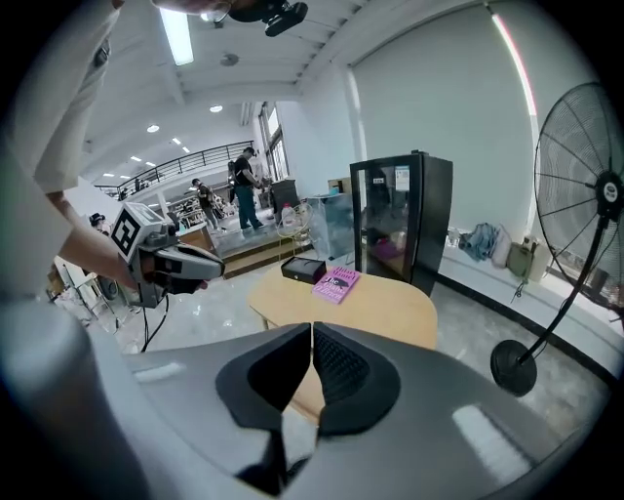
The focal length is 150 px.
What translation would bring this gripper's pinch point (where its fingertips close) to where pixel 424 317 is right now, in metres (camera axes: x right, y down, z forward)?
(0.462, 0.219, 0.369)

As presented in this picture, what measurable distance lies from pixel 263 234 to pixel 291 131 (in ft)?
7.748

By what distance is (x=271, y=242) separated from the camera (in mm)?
2372

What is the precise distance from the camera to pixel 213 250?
84.39 inches

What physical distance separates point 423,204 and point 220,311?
5.972 ft

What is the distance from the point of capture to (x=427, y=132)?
92.9 cm

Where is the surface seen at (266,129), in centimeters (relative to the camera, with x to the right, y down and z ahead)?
(-172.9, -466.8, 463.8)

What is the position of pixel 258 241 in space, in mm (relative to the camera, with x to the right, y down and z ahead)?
(-905, -144, 2454)

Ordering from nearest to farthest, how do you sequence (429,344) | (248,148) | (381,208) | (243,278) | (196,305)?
(429,344) → (381,208) → (196,305) → (243,278) → (248,148)

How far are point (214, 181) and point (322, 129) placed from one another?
5.848 metres

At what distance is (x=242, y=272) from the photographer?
6.404 ft

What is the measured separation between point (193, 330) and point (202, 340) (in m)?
0.204

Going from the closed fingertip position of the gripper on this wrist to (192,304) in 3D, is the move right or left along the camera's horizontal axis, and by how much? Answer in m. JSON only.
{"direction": "left", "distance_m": 1.439}

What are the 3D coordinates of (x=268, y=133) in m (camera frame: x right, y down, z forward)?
(-1.642, -4.485, 4.678)

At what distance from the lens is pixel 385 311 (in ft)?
1.835

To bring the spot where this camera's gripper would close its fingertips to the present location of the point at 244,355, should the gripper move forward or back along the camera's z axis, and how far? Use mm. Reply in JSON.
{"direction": "back", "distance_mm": 48}

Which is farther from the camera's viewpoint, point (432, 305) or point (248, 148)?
point (248, 148)

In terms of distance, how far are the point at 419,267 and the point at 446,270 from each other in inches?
30.24

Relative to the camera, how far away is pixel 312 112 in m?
1.905

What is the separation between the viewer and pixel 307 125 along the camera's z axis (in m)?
2.162

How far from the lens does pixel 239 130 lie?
4.966 meters

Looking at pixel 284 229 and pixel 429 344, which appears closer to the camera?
pixel 429 344

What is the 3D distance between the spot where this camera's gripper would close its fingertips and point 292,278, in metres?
0.790

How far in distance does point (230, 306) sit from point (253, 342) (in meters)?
1.631

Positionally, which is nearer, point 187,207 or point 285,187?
point 285,187

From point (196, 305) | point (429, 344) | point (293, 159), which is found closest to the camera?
point (429, 344)

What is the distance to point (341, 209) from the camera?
69.08 inches
